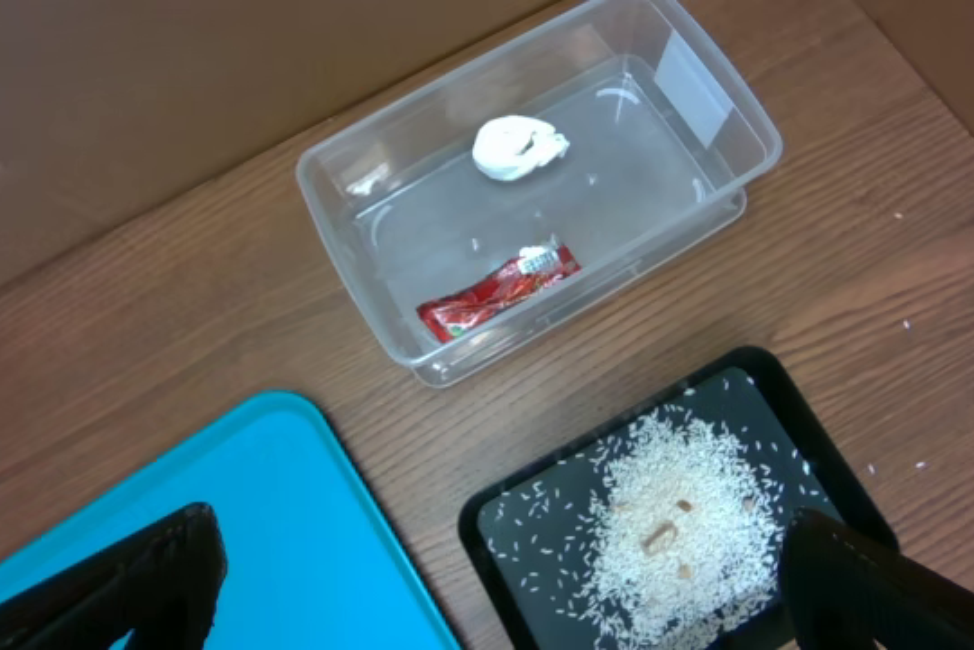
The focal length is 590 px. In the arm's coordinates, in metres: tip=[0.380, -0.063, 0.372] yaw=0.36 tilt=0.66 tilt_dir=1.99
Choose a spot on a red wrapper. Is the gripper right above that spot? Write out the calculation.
Red wrapper: pixel (545, 262)
Going straight down, the gripper lands at: (521, 475)
Gap right in the image ≈ 0.021 m
Gap up in the image ≈ 0.173 m
Image right, in the arm's axes = (cos(yaw), sin(yaw)) = (cos(0.36), sin(0.36)) = (0.936, 0.352)
Image up, in the arm's axes = (-sin(yaw), cos(yaw)) = (-0.352, 0.936)
Move = gap right × image right + gap up × image up = 0.021 × (0.936, 0.352) + 0.173 × (-0.352, 0.936) = (-0.041, 0.169) m
Goal = tip + move = (0.380, -0.063) + (-0.041, 0.169) = (0.339, 0.106) m
Length of the move = √((-0.041)² + 0.169²) = 0.174 m
Lined up (within 0.02 m)? 0.174 ≥ 0.02, so no
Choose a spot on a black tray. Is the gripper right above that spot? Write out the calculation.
Black tray: pixel (769, 412)
Going straight down, the gripper lands at: (521, 475)
Gap right in the image ≈ 0.198 m
Gap up in the image ≈ 0.049 m
Image right, in the arm's axes = (cos(yaw), sin(yaw)) = (cos(0.36), sin(0.36)) = (0.936, 0.352)
Image up, in the arm's axes = (-sin(yaw), cos(yaw)) = (-0.352, 0.936)
Move = gap right × image right + gap up × image up = 0.198 × (0.936, 0.352) + 0.049 × (-0.352, 0.936) = (0.168, 0.116) m
Goal = tip + move = (0.380, -0.063) + (0.168, 0.116) = (0.548, 0.053) m
Length of the move = √(0.168² + 0.116²) = 0.204 m
Lined up (within 0.02 m)? 0.204 ≥ 0.02, so no
